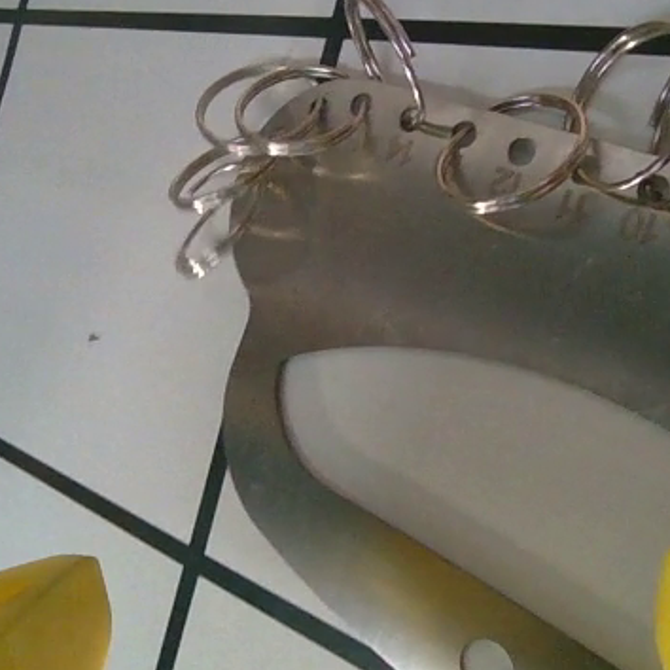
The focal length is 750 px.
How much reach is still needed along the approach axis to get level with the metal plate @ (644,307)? 2.2 centimeters.
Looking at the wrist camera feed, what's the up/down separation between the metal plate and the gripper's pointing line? 2.8 centimeters up.
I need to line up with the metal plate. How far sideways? 3.5 centimeters right.
